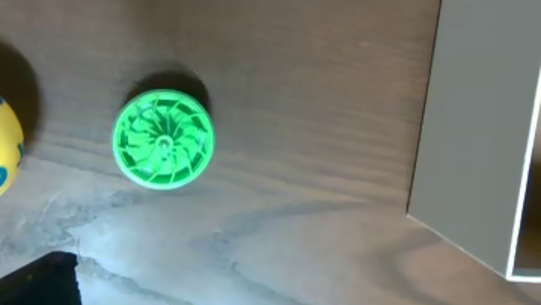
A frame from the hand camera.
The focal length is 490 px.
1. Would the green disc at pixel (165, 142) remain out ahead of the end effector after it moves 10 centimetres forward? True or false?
true
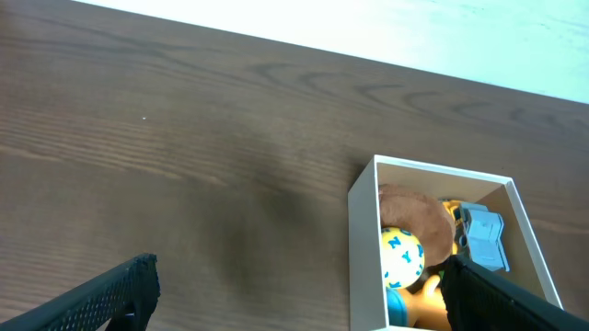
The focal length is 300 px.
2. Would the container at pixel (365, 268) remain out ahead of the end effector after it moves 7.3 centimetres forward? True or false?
true
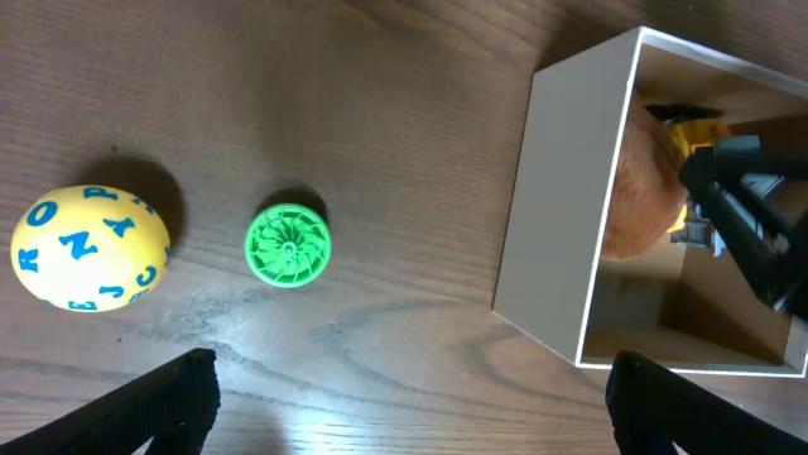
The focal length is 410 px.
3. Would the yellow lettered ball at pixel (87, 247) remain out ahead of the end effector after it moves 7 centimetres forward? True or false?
true
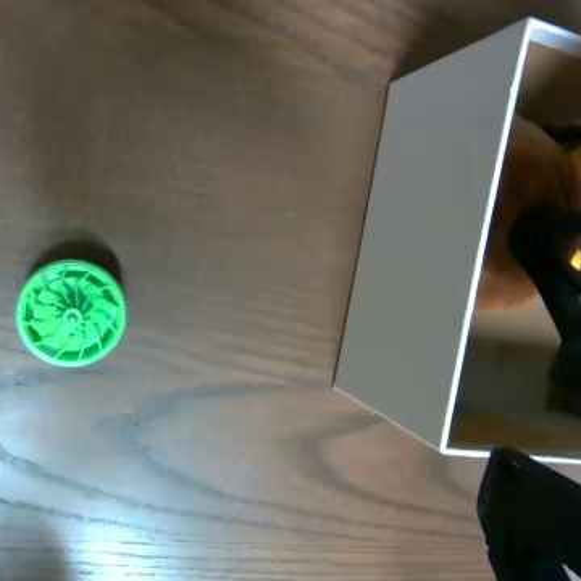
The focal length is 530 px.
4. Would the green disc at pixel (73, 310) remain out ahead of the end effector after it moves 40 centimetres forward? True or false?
false
